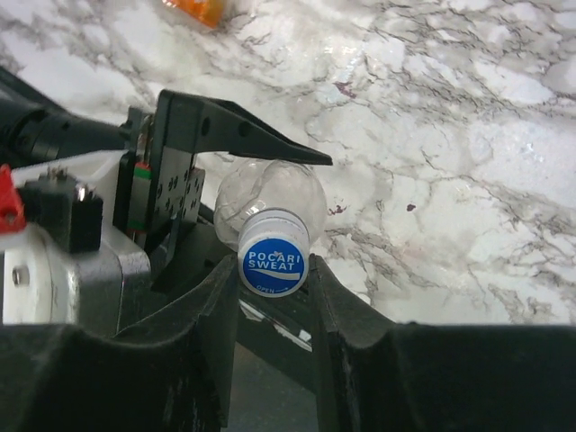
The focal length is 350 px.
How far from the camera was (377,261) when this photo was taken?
0.415m

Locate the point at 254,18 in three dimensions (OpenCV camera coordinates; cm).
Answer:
(-4.0, -22.1, 38.6)

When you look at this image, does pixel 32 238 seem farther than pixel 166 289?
No

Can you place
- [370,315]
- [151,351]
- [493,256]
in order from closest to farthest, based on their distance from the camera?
[151,351], [370,315], [493,256]

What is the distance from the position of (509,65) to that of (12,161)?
397 millimetres

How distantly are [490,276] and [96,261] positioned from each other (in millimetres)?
399

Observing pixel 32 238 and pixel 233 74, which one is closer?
pixel 32 238

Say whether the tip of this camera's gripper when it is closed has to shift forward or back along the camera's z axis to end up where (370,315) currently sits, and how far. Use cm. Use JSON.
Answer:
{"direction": "back", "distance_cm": 6.6}

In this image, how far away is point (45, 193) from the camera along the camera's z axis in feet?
0.300

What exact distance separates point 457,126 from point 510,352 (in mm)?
373

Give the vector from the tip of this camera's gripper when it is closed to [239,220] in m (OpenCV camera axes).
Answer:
(-0.021, -0.019, 0.037)

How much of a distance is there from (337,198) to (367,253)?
74 millimetres

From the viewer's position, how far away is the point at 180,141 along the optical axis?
140 mm

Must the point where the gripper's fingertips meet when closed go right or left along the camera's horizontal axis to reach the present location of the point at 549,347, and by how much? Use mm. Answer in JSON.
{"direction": "right", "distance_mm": 29}

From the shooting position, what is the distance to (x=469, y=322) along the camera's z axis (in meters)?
0.402

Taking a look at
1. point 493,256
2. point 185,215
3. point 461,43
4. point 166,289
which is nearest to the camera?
point 166,289

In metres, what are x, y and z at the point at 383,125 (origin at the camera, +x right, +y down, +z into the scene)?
(0.099, -0.099, 0.376)

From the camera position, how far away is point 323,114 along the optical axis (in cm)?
39.1

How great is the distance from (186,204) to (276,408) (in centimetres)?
41.5

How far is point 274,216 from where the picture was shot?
0.492 feet

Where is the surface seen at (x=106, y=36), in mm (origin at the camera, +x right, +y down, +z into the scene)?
(-233, -230, 441)

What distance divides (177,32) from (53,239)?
0.396 m

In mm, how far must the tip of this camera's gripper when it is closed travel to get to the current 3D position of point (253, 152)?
66

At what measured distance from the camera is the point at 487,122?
1.144 ft

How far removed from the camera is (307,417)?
0.497m

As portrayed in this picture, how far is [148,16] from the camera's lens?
0.419 metres
